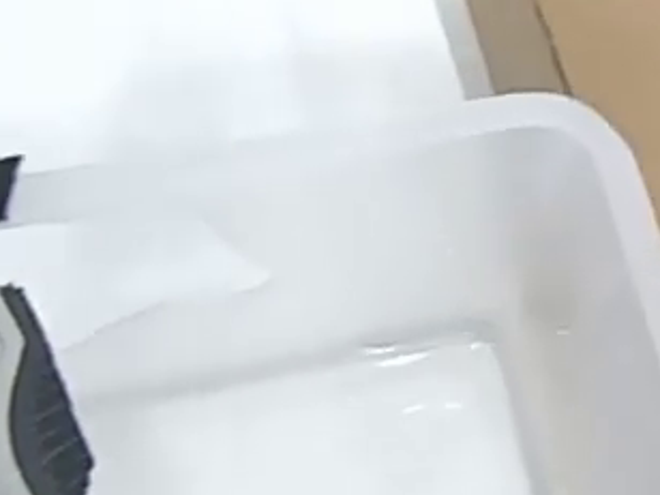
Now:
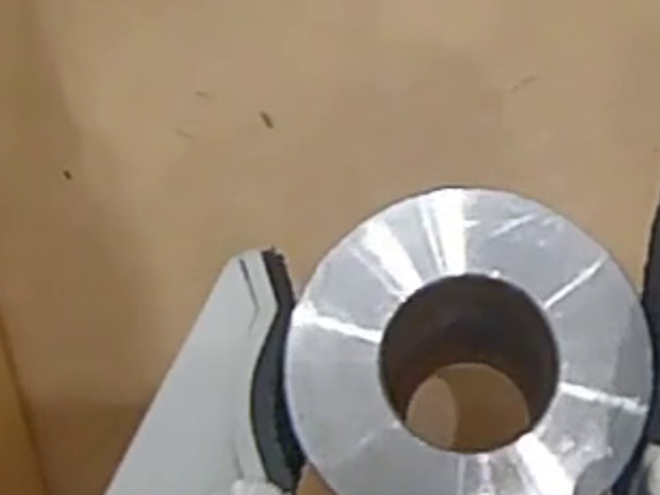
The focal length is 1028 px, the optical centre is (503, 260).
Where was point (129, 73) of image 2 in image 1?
out of view
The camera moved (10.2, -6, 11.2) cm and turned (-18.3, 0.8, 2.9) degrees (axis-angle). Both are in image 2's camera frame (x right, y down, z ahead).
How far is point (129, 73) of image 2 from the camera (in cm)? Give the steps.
Match in image 1: out of view, so can't triangulate
Estimated depth ≈ 17.0 cm
